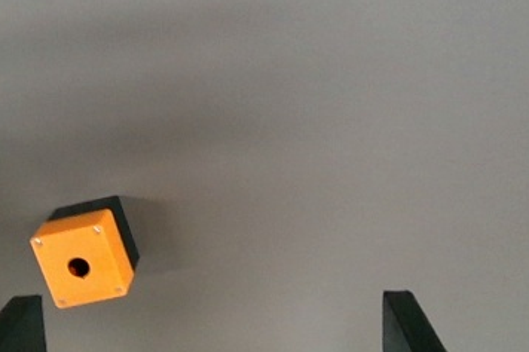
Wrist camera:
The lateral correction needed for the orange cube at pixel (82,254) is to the left.
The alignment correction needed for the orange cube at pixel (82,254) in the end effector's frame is 14.4 cm left and 13.3 cm down.
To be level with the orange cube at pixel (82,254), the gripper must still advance 36.1 cm.
